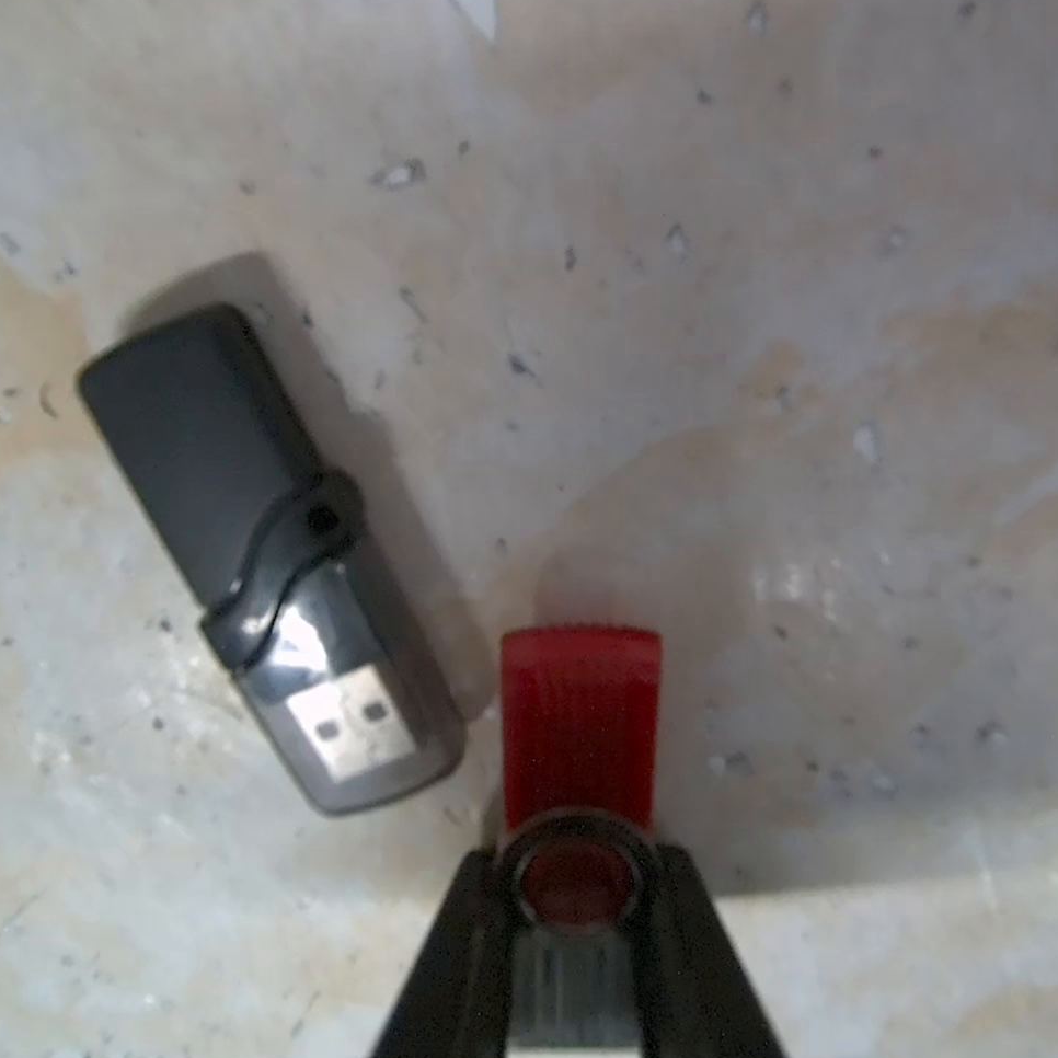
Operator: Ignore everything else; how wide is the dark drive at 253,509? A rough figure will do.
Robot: roughly 2 centimetres
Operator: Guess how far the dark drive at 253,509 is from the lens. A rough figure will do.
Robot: roughly 8 centimetres
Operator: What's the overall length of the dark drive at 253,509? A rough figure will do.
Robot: roughly 6 centimetres
